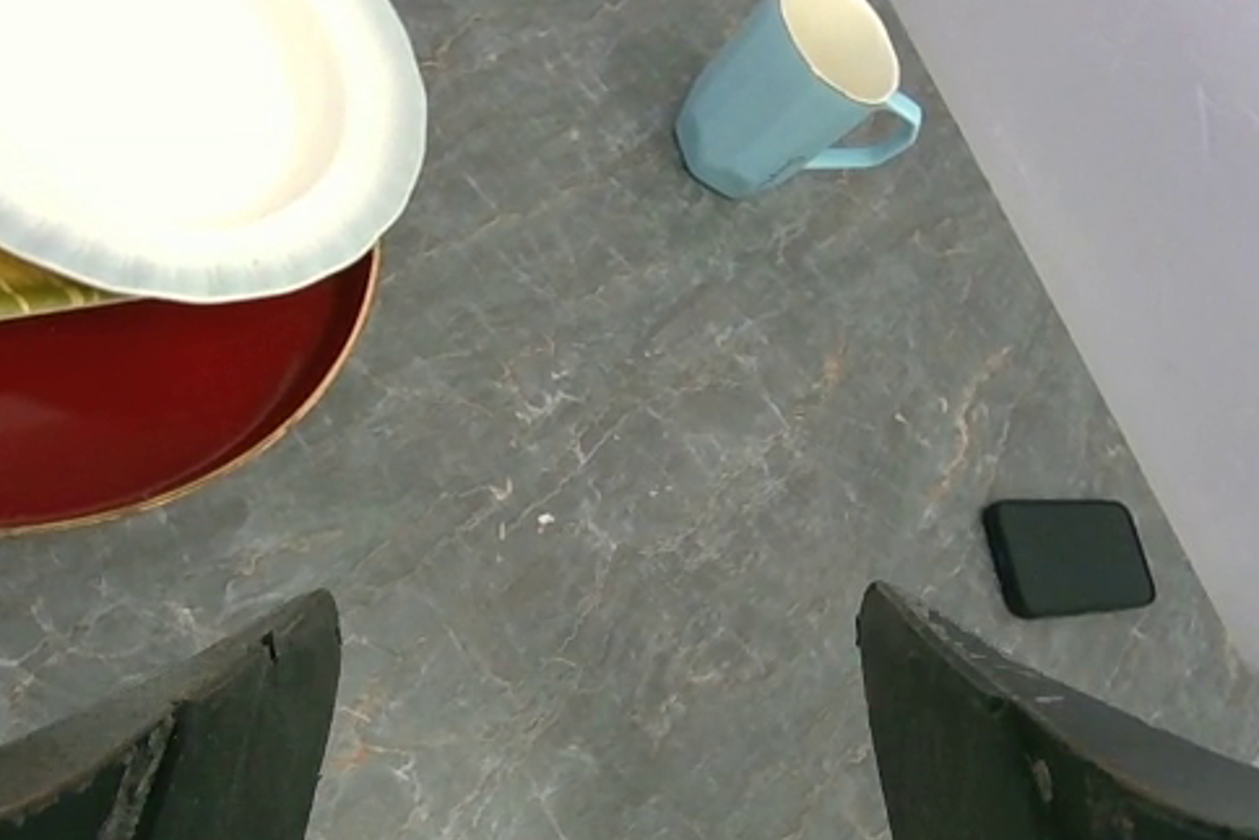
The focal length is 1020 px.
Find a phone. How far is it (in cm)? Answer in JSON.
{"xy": [1067, 552], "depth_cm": 65.8}
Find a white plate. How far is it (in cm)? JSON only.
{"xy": [131, 63], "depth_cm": 38.9}
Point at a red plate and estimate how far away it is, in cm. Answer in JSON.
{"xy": [71, 417], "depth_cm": 37.0}
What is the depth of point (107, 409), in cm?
37.7
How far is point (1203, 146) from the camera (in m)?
0.702
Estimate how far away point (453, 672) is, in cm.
41.9
